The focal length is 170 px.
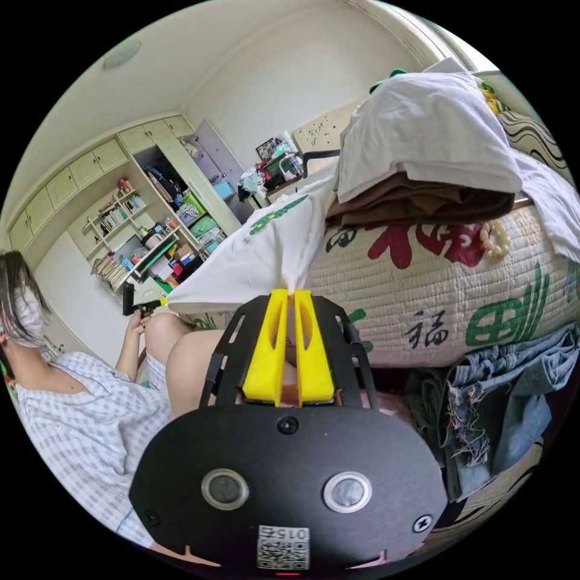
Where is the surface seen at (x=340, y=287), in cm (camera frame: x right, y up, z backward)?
(7.0, 1.1, -24.0)

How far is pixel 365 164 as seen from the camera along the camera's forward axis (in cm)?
18.0

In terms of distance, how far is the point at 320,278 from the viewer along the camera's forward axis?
262mm

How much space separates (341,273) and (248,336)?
0.190 metres

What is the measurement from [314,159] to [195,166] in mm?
1954

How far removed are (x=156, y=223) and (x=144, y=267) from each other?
87.6 centimetres

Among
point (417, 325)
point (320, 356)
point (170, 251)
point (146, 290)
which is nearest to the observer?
point (320, 356)

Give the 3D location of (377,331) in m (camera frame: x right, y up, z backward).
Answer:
(0.121, -0.051, -0.218)

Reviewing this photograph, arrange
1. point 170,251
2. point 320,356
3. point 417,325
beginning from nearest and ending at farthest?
1. point 320,356
2. point 417,325
3. point 170,251

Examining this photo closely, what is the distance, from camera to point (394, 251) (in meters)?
0.196

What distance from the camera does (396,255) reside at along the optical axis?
7.56 inches

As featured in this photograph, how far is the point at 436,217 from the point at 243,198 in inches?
95.25

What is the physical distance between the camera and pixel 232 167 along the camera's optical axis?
7.528 ft

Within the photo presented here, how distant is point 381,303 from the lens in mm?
202

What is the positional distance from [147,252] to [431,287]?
2.581 m

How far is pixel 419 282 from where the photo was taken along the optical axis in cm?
17.0

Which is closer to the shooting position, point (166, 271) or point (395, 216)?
point (395, 216)

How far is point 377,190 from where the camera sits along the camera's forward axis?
19.4cm

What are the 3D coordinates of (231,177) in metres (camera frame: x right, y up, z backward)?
(-1.039, 2.012, -2.434)

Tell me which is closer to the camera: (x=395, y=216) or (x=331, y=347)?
(x=331, y=347)

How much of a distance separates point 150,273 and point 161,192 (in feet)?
3.626

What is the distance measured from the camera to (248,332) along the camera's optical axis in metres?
0.085

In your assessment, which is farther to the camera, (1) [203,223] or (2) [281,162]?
(1) [203,223]
